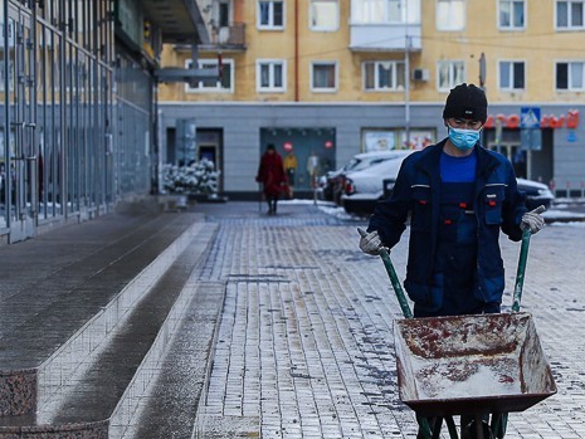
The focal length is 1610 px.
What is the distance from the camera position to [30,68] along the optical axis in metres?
20.0

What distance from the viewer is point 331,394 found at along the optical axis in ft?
31.8

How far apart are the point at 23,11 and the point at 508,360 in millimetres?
14144

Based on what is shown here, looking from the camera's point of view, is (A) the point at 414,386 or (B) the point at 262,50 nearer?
(A) the point at 414,386

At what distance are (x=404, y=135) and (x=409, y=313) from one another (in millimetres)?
58226

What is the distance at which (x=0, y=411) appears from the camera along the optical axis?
6.07 metres

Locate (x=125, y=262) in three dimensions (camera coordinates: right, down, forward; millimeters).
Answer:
(-1417, 363, 13762)

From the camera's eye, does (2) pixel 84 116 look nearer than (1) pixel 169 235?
No

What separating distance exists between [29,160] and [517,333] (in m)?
14.5

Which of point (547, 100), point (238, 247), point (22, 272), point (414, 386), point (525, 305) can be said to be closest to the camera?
point (414, 386)

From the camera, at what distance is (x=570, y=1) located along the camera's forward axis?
212ft

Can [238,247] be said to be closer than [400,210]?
No

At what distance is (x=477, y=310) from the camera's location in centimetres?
659

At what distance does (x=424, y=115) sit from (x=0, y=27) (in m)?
47.9

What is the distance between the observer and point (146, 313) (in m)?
10.5

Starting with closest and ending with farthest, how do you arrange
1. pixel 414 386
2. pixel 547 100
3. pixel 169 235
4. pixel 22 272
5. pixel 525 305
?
1. pixel 414 386
2. pixel 22 272
3. pixel 525 305
4. pixel 169 235
5. pixel 547 100

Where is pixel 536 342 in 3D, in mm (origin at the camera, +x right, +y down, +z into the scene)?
(937, 474, 6144)

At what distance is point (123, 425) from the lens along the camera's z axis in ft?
21.4

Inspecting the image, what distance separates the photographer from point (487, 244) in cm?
656

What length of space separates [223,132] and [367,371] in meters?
54.9

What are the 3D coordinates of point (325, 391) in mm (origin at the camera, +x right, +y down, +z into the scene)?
(199, 1049, 9796)

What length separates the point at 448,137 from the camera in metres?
6.66

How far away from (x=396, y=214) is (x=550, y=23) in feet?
195
